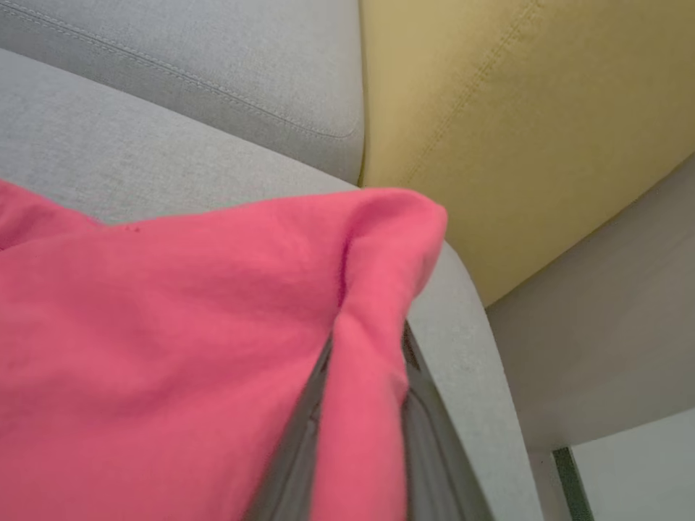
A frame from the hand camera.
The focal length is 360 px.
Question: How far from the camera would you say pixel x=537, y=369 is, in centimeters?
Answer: 51.7 cm.

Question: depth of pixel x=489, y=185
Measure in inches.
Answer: 16.8 in.

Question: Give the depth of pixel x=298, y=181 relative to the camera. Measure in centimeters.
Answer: 30.4 cm.

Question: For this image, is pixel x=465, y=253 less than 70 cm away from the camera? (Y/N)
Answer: Y.

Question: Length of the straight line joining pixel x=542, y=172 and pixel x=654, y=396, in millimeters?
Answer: 371 mm.

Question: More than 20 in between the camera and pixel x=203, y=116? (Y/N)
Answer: N.

